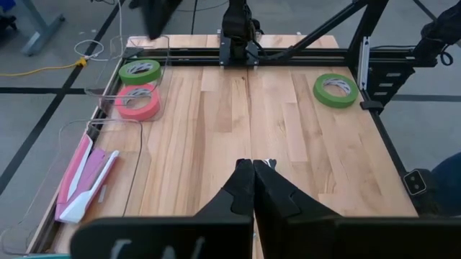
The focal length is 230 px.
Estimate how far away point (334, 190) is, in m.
0.505
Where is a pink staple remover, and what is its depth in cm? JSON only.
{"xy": [85, 175], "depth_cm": 47.3}
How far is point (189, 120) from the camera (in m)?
0.623
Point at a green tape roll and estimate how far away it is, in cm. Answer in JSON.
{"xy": [336, 101], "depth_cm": 64.1}
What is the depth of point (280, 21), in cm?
261.4
